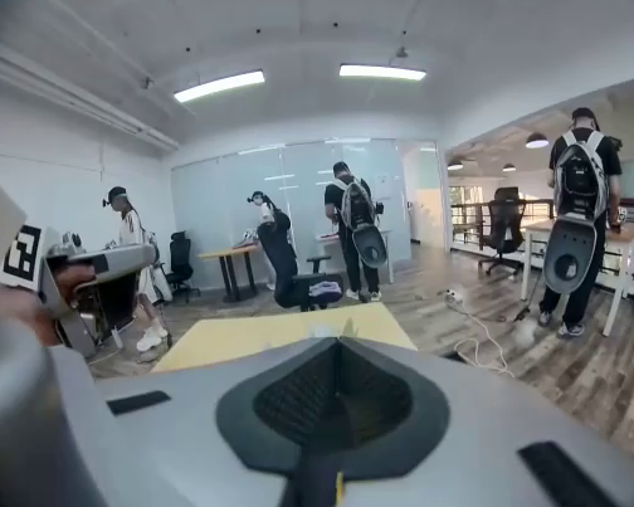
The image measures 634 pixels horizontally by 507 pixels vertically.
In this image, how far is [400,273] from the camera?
8.876 ft

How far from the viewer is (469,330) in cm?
118.4

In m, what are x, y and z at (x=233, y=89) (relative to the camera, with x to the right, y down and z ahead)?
(-1.592, -2.892, 2.641)

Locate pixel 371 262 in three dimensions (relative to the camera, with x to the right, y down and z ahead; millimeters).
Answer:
(566, 95, 1913)

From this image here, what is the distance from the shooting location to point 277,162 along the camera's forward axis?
3.011 metres

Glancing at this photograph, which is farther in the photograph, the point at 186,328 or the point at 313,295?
the point at 186,328

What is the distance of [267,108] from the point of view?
9.260 ft

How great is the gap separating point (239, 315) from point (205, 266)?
1.598 meters

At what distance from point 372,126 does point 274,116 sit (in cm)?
175.9

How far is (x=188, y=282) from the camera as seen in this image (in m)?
3.308

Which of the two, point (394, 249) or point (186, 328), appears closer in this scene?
point (186, 328)

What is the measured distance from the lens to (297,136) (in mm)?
2937

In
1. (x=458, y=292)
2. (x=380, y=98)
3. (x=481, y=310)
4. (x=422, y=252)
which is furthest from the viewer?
(x=422, y=252)

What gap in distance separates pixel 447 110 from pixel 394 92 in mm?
1089

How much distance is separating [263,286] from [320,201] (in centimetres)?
170.4

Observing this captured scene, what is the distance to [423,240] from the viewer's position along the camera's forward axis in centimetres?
364.1

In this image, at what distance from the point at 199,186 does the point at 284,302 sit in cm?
287.4

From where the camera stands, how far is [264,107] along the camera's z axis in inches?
110.84

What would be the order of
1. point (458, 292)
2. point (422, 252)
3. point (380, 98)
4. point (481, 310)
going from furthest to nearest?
point (422, 252)
point (380, 98)
point (458, 292)
point (481, 310)

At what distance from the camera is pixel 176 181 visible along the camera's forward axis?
3.020 meters

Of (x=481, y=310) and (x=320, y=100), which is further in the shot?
(x=320, y=100)

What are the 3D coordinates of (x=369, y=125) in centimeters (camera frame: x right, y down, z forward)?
(89.3, -231.0, 290.1)

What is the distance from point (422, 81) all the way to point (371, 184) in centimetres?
231.5
